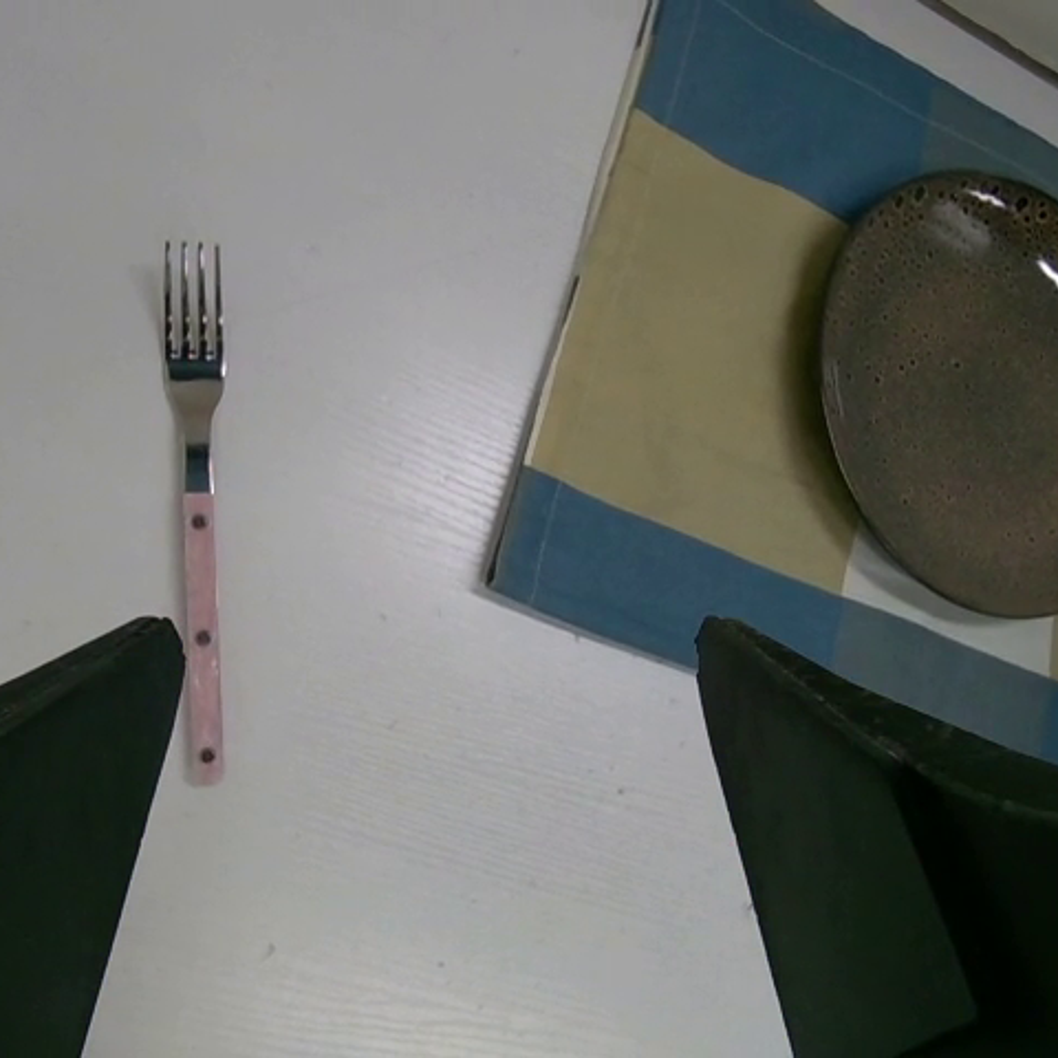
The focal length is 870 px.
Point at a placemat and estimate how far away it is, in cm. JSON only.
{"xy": [677, 497], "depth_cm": 41.0}
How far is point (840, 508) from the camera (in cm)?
43.7
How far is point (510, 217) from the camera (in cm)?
40.5
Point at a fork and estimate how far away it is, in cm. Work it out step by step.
Location: (192, 347)
Edge pixels: (193, 305), (193, 779)
Size in pixels = 779 - 305 = 474 px
Actual size ≈ 19.2 cm
Distance = focal length * actual size / size in pixels = 870 * 19.2 / 474 = 35.2 cm
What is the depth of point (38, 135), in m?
0.349
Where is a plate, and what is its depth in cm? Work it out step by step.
Location: (990, 358)
Edge pixels: (985, 175), (1006, 616)
Size in pixels = sqrt((1006 - 985)^2 + (616 - 175)^2) = 441 px
Actual size ≈ 24.0 cm
Distance = focal length * actual size / size in pixels = 870 * 24.0 / 441 = 47.3 cm
